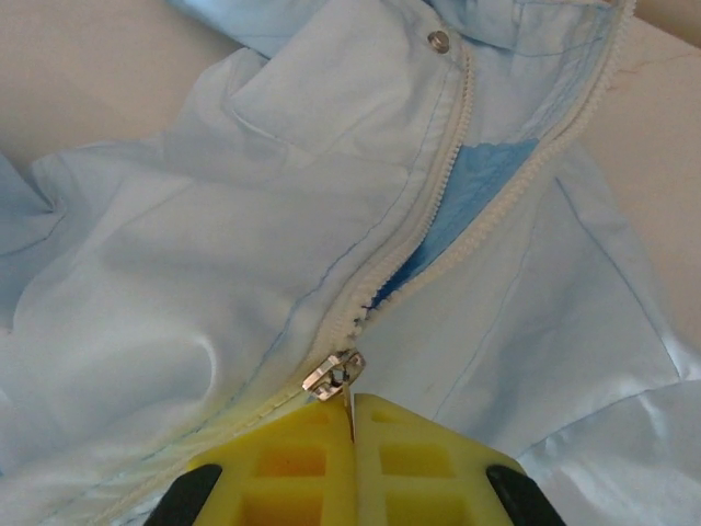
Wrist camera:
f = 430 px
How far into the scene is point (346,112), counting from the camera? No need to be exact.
21 cm.

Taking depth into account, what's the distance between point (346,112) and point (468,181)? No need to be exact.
7 cm.

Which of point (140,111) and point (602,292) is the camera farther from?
Point (140,111).

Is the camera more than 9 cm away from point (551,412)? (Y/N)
Y.

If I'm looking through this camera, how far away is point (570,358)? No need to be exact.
22 cm.

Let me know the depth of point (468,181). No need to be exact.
20 cm.

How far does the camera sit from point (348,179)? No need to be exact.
20 cm.

